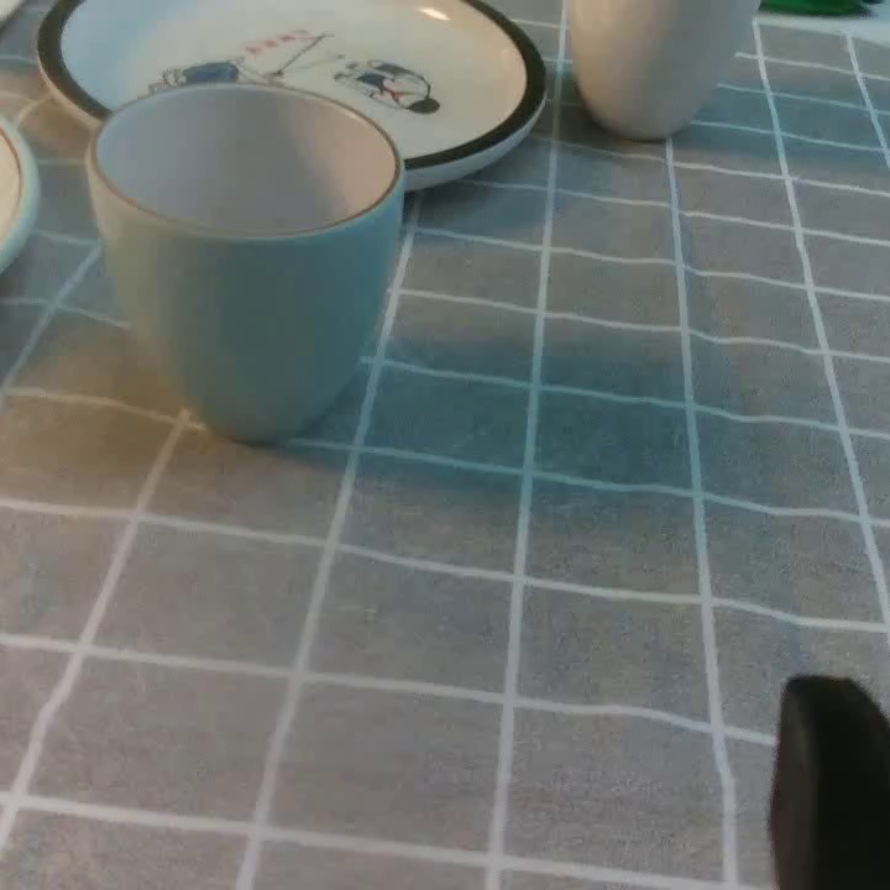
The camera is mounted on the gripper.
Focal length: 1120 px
| the cup @ (246, 174)_width | 67 mm |
| more distant: the cup @ (246, 174) or the black-rimmed plate @ (428, 63) | the black-rimmed plate |
